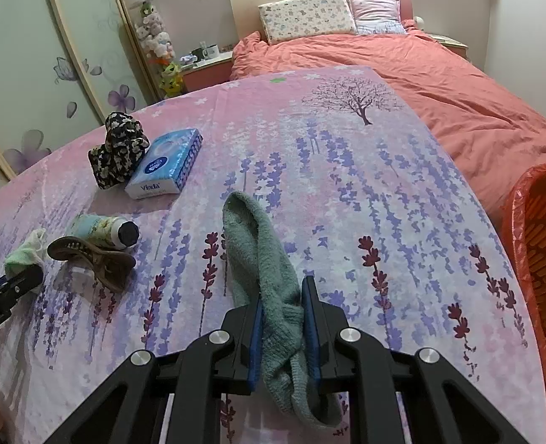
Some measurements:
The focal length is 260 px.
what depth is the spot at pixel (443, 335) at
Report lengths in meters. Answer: about 0.10 meters
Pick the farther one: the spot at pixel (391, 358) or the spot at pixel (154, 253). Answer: the spot at pixel (154, 253)
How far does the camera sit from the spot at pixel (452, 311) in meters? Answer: about 0.10 meters
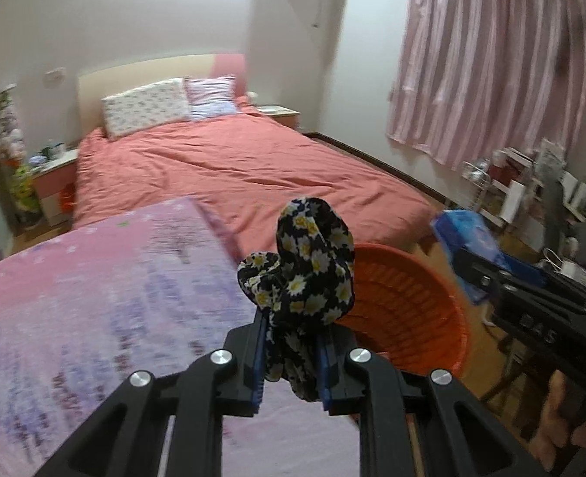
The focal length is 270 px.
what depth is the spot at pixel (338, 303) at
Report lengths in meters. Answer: about 0.09 meters
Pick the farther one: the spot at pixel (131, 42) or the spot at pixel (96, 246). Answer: the spot at pixel (131, 42)
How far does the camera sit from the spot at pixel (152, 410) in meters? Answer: about 0.05 meters
